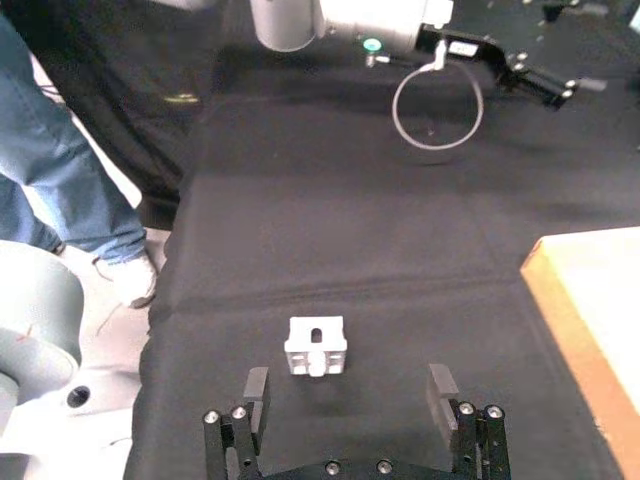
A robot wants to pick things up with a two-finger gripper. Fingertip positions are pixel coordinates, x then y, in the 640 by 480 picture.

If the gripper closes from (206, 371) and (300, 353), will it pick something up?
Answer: No

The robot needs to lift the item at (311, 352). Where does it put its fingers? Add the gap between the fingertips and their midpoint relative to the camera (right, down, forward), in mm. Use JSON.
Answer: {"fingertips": [[267, 371], [363, 359]], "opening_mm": 61, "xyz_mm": [-2, 78, 249]}

